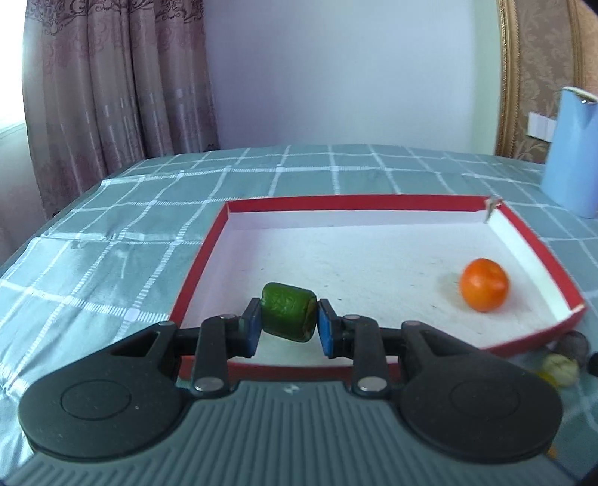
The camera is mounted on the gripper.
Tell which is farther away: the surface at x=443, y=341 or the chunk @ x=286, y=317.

chunk @ x=286, y=317

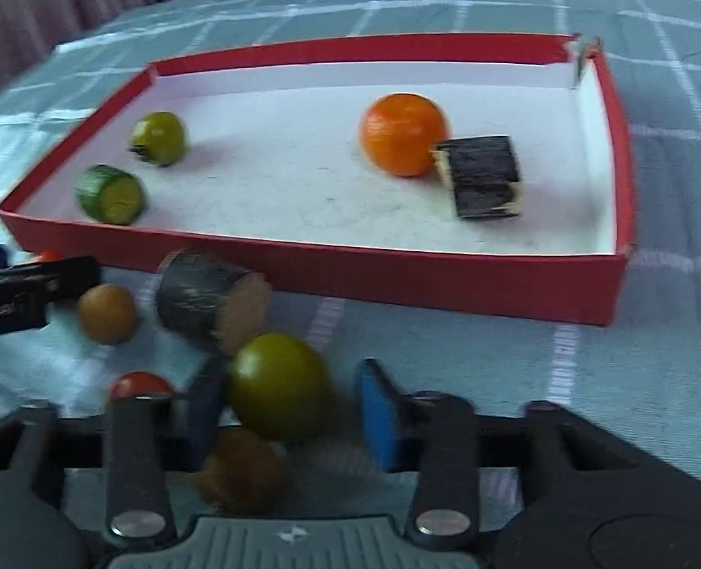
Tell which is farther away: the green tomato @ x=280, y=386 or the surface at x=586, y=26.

surface at x=586, y=26

